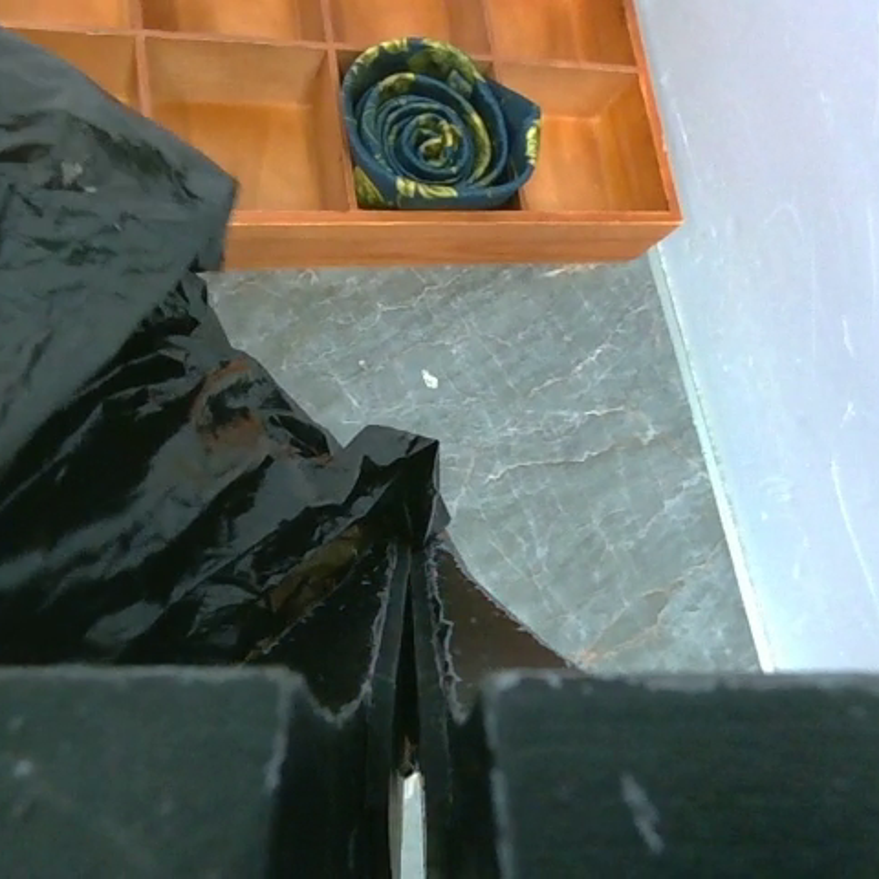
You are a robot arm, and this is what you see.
left shift needed to align gripper with the orange-brown compartment tray @ (226,68)? Answer yes or no. Yes
how far ahead along the gripper direction is the orange-brown compartment tray @ (226,68)
In cm, please. 28 centimeters or so.
